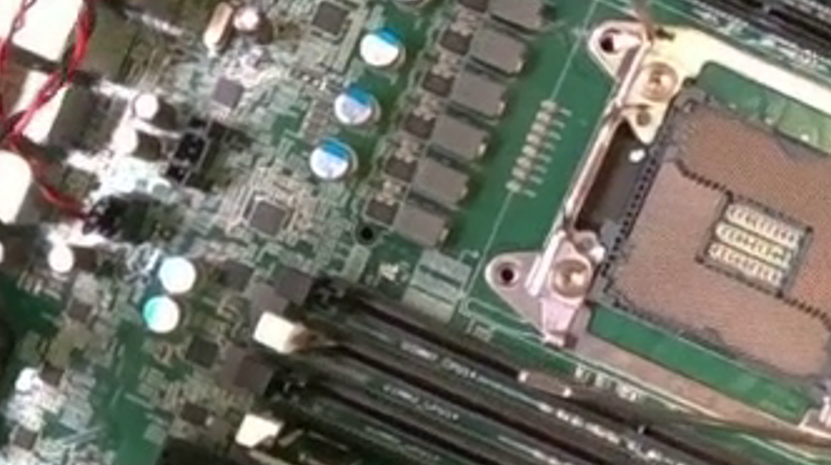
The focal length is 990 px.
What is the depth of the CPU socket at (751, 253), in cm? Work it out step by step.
Physical size: about 7.7 cm
Edges: (685, 403), (827, 85)
Apparent size = sqrt((827 - 685)^2 + (403 - 85)^2) = 348 px
Distance = focal length * physical size / apparent size = 990 * 7.7 / 348 = 21.9 cm
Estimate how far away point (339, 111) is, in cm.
21.0
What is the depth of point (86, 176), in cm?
21.9
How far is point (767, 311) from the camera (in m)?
0.218
